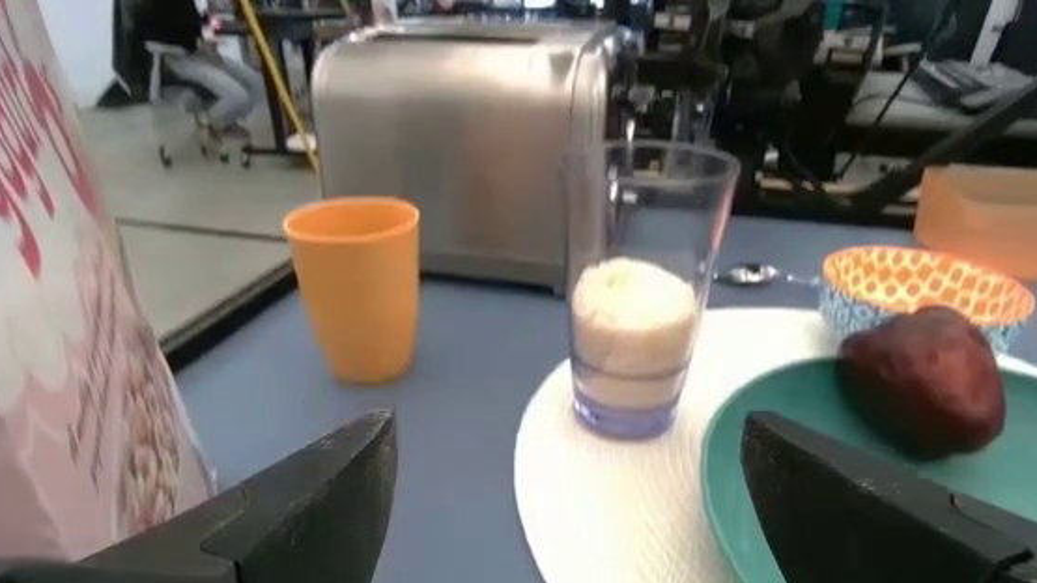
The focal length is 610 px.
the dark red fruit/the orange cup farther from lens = the orange cup
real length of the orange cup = 117 millimeters
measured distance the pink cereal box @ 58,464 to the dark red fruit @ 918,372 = 327 millimeters
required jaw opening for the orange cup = 69 millimeters
